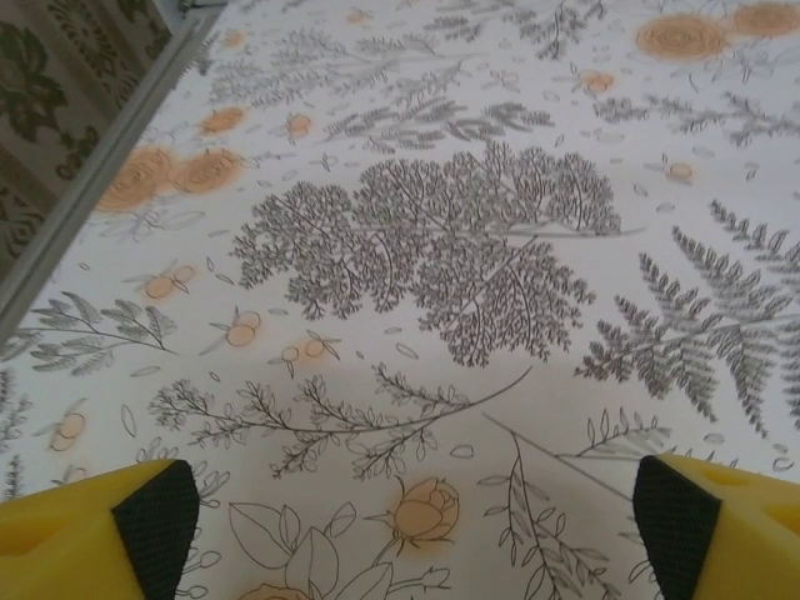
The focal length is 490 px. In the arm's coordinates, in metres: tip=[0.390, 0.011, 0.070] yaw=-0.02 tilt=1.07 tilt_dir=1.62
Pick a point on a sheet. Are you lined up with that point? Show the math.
Sheet: pixel (426, 263)
Spot straight below the gripper: (438, 530)
Error right in the image ~ 0.000 m
Error up in the image ~ 0.094 m
Image right, in the arm's axes = (cos(yaw), sin(yaw)) = (cos(-0.02), sin(-0.02)) = (1.000, -0.020)
Image up, in the arm's axes = (-sin(yaw), cos(yaw)) = (0.020, 1.000)
Move = error right * image right + error up * image up = 0.000 * (1.000, -0.020) + 0.094 * (0.020, 1.000) = (0.002, 0.094) m
New position = tip + move = (0.390, 0.011) + (0.002, 0.094) = (0.392, 0.105) m
Distance to move = sqrt(0.002**2 + 0.094**2) = 0.094 m
Lined up (within 0.02 m)? 0.094 >= 0.02, so no
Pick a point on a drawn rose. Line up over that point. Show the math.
Drawn rose: pixel (681, 36)
Spot straight below the gripper: (438, 530)
Error right in the image ~ 0.132 m
Error up in the image ~ 0.217 m
Image right, in the arm's axes = (cos(yaw), sin(yaw)) = (cos(-0.02), sin(-0.02)) = (1.000, -0.020)
Image up, in the arm's axes = (-sin(yaw), cos(yaw)) = (0.020, 1.000)
Move = error right * image right + error up * image up = 0.132 * (1.000, -0.020) + 0.217 * (0.020, 1.000) = (0.136, 0.214) m
New position = tip + move = (0.390, 0.011) + (0.136, 0.214) = (0.526, 0.225) m
Distance to move = sqrt(0.136**2 + 0.214**2) = 0.254 m
Lined up before the move (within 0.02 m)? 0.254 >= 0.02, so no
